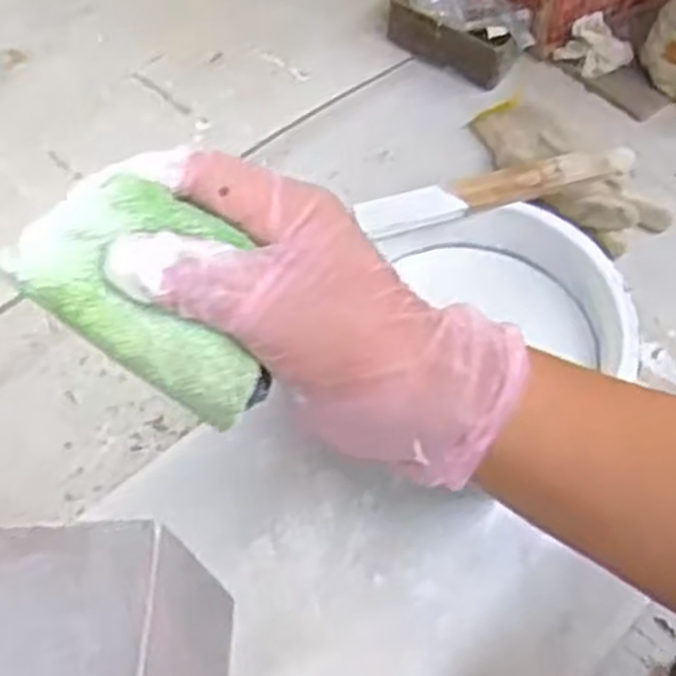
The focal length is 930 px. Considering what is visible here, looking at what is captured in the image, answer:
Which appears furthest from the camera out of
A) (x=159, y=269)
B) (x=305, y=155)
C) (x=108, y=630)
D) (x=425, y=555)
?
(x=305, y=155)

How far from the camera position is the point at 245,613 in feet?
1.99

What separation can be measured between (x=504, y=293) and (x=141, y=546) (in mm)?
563

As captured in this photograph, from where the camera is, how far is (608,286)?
0.63 m

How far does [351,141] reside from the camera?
0.82 meters

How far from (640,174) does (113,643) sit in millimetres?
688

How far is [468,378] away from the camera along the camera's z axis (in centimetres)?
30.4

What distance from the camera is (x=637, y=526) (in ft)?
1.09

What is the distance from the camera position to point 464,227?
69.6 cm

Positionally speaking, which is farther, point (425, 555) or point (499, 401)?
point (425, 555)

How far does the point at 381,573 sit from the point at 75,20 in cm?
61.7

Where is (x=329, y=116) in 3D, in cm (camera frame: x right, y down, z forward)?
(-0.7, -20.2, 83.9)

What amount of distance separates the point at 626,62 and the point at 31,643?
78.9 centimetres

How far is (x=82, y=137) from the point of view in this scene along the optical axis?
32.51 inches

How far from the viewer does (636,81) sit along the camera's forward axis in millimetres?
868

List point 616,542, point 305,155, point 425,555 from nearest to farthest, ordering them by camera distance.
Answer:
point 616,542 < point 425,555 < point 305,155

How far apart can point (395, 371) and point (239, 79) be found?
62.3 cm

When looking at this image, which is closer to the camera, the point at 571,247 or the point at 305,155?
the point at 571,247

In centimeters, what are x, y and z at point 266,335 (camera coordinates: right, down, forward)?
(-2.2, -0.1, 29.3)

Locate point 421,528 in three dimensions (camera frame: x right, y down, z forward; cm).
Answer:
(5.5, 12.5, 62.0)

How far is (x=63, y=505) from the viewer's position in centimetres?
66.2

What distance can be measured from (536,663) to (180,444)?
0.28 metres

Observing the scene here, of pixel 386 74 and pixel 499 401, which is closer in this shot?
pixel 499 401
